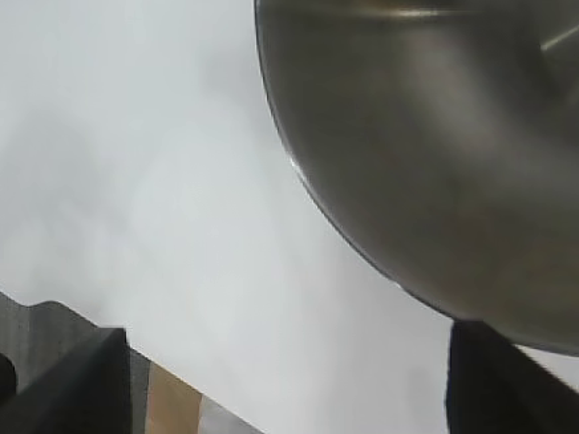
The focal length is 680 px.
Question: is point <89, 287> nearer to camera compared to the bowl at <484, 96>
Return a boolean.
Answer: False

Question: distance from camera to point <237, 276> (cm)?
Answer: 36.5

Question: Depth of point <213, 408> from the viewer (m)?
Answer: 0.386

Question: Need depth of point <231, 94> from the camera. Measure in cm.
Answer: 35.5

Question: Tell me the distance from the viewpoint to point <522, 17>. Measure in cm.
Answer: 26.6

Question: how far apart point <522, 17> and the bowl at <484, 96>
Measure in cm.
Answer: 3.5

